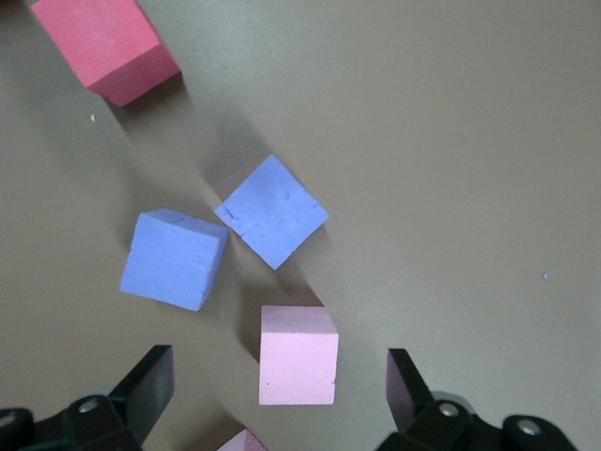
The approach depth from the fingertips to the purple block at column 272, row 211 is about 108 mm.
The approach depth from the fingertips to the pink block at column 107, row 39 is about 92 mm.
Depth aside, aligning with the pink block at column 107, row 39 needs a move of 121 mm left and 181 mm up.
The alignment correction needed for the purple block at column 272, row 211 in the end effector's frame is 12 mm left and 66 mm up.
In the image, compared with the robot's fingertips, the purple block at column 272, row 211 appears higher.
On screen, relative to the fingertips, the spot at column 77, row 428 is lower.
